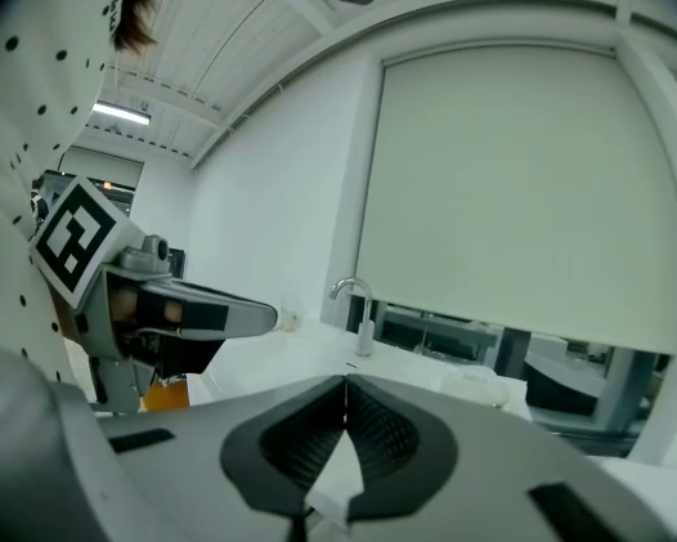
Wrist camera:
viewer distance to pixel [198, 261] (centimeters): 201.7
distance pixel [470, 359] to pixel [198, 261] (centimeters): 275.3
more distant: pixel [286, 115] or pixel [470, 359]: pixel [286, 115]
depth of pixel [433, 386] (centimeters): 45.2
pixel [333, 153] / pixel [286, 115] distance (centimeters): 79.2
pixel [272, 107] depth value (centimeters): 143.5
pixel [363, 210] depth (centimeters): 97.5
